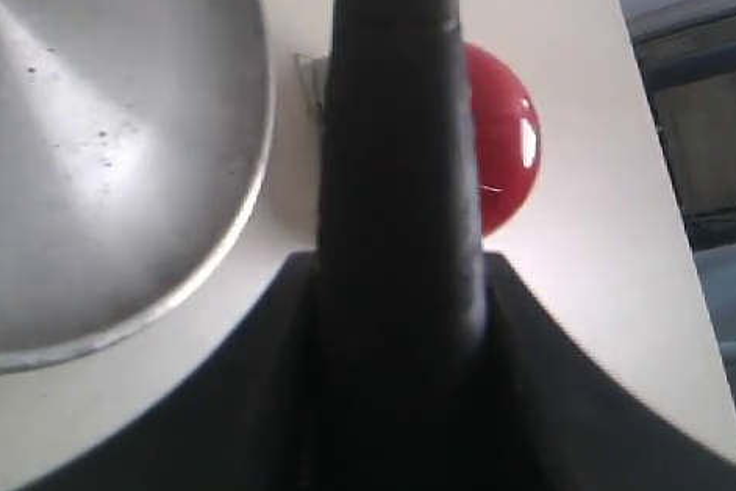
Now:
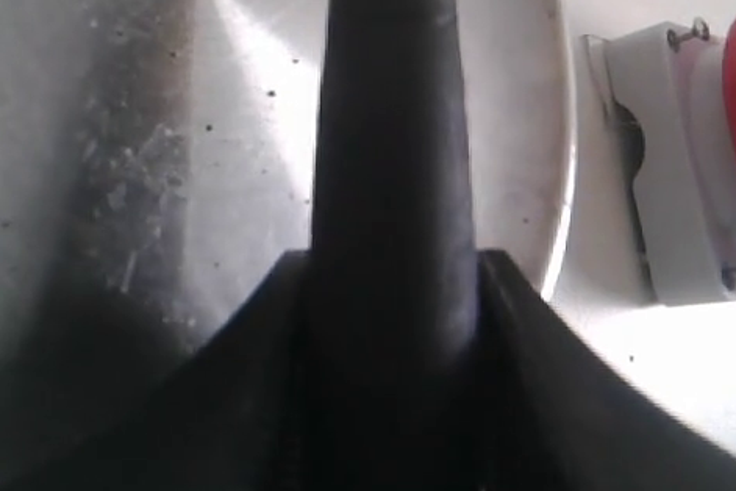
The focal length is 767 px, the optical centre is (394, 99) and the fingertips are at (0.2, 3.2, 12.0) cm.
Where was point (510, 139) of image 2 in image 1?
[224, 117]
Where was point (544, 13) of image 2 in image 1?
[253, 31]
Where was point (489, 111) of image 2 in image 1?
[210, 97]
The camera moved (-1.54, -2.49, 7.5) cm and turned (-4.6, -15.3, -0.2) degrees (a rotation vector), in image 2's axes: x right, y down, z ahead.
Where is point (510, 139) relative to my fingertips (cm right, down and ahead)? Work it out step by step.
In image 1: (224, 117)
Lens distortion: small
Corrected for the turn = (224, 117) rotated by (4.6, 15.3, 0.2) degrees = (432, 55)
Parallax in y = 55 - 139 = -84 px
Pixels from centre = 55 - 99 = -44 px
Depth = (focal length · move down - pixels from centre · move ahead) / parallax = (767 · (-2.49) - (-44) · 7.5) / (-84) = (-1909.83 - (-330)) / (-84) = -1579.83 / (-84) = 18.8 cm
Right of the camera = (x - centre x) · depth / focal length = (510 - 394) · 18.8 / 767 = 2.8 cm
Down from the camera = (y - centre y) · depth / focal length = (139 - 99) · 18.8 / 767 = 1.0 cm
From the fingertips = (right, down, depth) - fingertips = (2.8, 1.0, 18.8) - (0.2, 3.2, 12.0) = (2.6, -2.2, 6.8) cm
If I closed now, would that point be between the fingertips? no
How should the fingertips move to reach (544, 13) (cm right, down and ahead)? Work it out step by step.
In image 1: (253, 31)
Lens distortion: small
Corrected for the turn = (253, 31) rotated by (4.6, 15.3, 0.2) degrees = (460, -31)
Parallax in x = 460 - 544 = -84 px
Pixels from centre = 460 - 394 = 66 px
Depth = (focal length · move right - pixels from centre · move ahead) / parallax = (767 · (-1.54) - 66 · 7.5) / (-84) = (-1181.18 - 495) / (-84) = -1676.18 / (-84) = 20.0 cm
Right of the camera = (x - centre x) · depth / focal length = (544 - 394) · 20.0 / 767 = 3.9 cm
Down from the camera = (y - centre y) · depth / focal length = (13 - 99) · 20.0 / 767 = -2.2 cm
From the fingertips = (right, down, depth) - fingertips = (3.9, -2.2, 20.0) - (0.2, 3.2, 12.0) = (3.7, -5.4, 8.0) cm
If I closed now, would that point be between the fingertips? no
